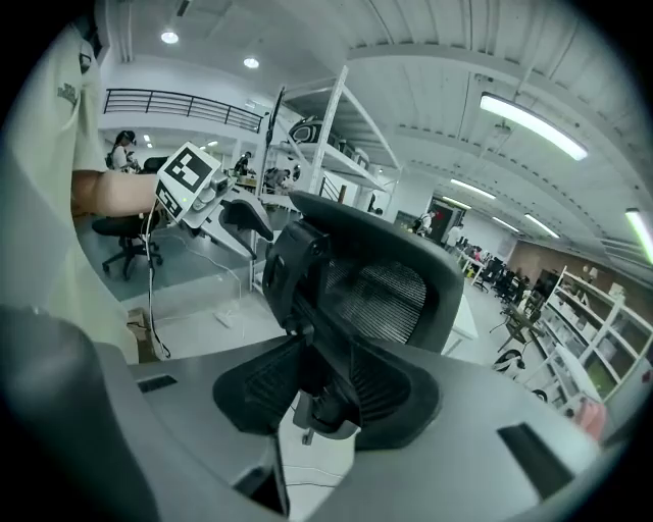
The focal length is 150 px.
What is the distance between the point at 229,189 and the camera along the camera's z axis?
21.2 cm

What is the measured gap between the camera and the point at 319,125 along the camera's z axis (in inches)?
33.14

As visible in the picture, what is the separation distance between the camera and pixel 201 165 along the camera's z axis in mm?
164

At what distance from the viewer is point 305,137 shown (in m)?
0.868

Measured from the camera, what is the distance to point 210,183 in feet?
0.598

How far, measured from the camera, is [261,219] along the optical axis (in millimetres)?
246

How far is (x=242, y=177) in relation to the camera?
3673mm

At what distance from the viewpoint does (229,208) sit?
221mm

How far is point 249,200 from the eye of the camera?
0.768ft
